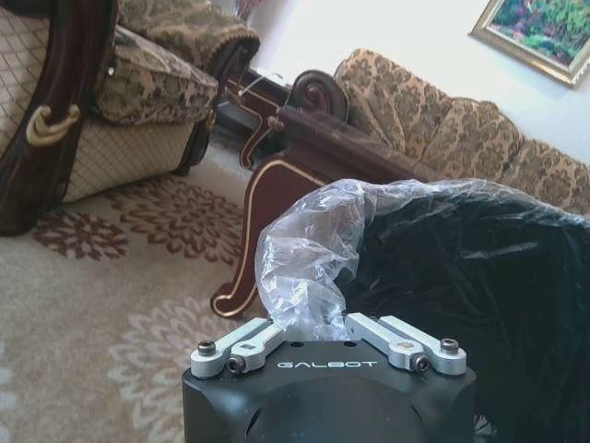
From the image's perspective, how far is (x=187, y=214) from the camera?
126.4 centimetres

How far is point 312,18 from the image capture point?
2.542 m

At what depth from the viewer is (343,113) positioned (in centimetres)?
186.3

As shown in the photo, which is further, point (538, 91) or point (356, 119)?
point (538, 91)

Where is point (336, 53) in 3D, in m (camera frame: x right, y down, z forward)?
(0.282, -1.242, 2.582)

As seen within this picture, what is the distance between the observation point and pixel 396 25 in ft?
8.103

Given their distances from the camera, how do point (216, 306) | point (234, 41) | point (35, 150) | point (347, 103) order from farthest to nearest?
point (347, 103) > point (234, 41) > point (216, 306) > point (35, 150)

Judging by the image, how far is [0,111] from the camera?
2.147 ft

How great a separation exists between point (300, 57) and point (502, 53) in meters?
1.378

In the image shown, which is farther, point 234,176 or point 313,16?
point 313,16

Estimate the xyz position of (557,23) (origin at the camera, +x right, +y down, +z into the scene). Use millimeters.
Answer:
(1672, -1305, 2311)

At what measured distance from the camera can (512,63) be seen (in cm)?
242.1

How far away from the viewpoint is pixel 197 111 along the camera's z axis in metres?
1.192

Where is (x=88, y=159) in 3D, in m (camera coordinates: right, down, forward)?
(-0.517, -0.169, 0.898)

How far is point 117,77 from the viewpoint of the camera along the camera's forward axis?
80.5cm

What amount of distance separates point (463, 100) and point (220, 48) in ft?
5.781

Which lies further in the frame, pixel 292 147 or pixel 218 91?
pixel 218 91

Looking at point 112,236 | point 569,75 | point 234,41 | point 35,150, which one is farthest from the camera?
point 569,75

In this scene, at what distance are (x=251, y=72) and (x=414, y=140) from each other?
3.675 ft

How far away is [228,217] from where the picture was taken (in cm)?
140.1

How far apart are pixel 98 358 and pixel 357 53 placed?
90.01 inches

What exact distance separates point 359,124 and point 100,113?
1.364 m

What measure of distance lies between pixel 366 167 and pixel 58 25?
2.002 feet
